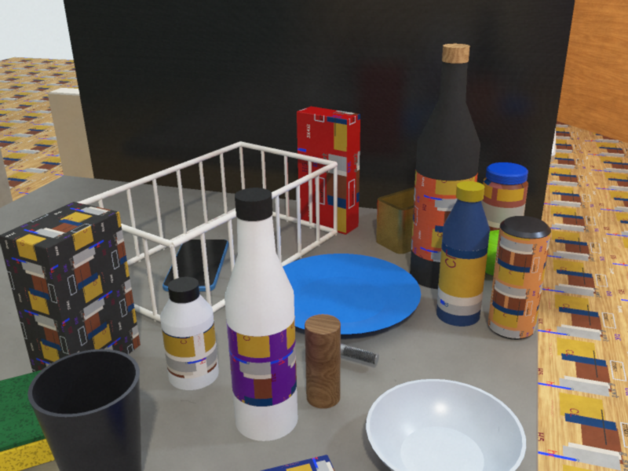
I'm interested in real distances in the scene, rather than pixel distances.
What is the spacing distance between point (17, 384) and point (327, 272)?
40.1 cm

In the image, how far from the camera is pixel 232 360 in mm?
560

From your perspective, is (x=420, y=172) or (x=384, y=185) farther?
(x=384, y=185)

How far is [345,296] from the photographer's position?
2.639 ft

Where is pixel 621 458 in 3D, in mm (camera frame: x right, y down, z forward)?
(657, 477, 1356)

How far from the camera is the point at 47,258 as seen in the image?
0.579 metres

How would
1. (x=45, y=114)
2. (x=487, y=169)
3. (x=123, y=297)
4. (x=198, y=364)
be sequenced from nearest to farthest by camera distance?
(x=198, y=364) < (x=123, y=297) < (x=487, y=169) < (x=45, y=114)

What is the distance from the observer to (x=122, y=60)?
1.216 metres

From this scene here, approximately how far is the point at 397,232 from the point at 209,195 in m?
0.391

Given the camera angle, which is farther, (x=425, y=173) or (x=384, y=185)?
(x=384, y=185)

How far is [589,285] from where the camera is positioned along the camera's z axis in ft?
6.625

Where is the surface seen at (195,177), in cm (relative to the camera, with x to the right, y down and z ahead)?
(-23.7, -11.6, 127.5)

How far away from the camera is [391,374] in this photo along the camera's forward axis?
2.191 ft

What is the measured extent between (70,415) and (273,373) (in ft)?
0.558

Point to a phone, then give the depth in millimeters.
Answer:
[195, 264], 880 millimeters

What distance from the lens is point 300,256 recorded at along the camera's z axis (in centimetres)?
90.5

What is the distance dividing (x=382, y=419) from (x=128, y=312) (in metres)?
0.301

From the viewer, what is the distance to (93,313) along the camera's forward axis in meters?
0.643
